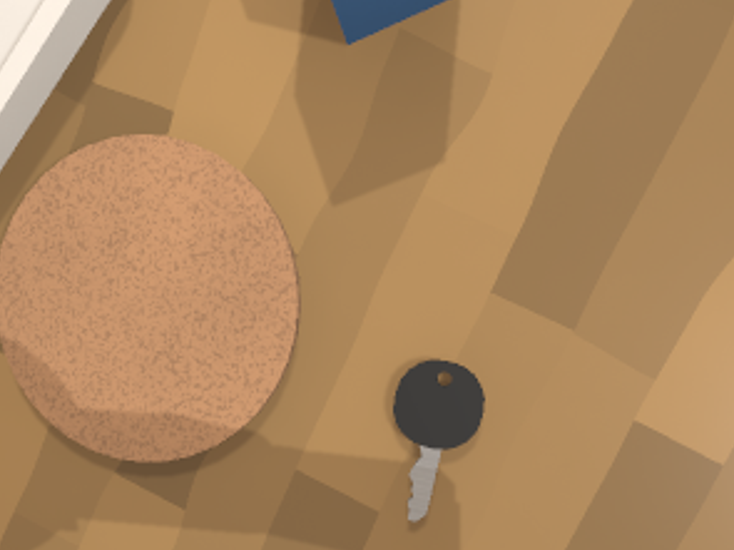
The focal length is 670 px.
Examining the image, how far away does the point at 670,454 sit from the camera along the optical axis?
0.591 feet

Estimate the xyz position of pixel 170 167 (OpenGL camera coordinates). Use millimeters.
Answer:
(-57, 29, -199)

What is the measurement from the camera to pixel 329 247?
0.196 m

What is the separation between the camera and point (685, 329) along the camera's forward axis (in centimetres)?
18.2

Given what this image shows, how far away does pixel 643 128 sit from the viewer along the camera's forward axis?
18.8 centimetres

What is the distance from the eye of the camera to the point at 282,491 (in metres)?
0.192

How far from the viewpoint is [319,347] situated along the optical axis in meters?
0.194

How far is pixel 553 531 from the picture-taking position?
0.182 meters

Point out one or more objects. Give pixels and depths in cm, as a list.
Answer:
- key [436, 419]: 18.5 cm
- coaster [148, 297]: 19.7 cm

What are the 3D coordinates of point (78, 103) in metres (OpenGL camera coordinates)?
(-0.087, 0.050, -0.208)

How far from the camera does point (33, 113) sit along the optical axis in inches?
8.19
